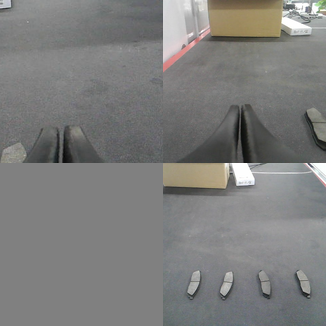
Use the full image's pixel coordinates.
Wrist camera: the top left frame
* **lens-to-spot at pixel x=162, y=49 distance:** 70 centimeters
* **Distance (the spot at pixel x=151, y=19, the spot at pixel x=162, y=49):** 23 centimeters
* **nearer to lens (the spot at pixel x=40, y=147 / the spot at pixel x=151, y=19):** the spot at pixel x=40, y=147
* **camera range gap the spot at pixel x=147, y=78 over the spot at pixel x=26, y=150:** 17 centimeters
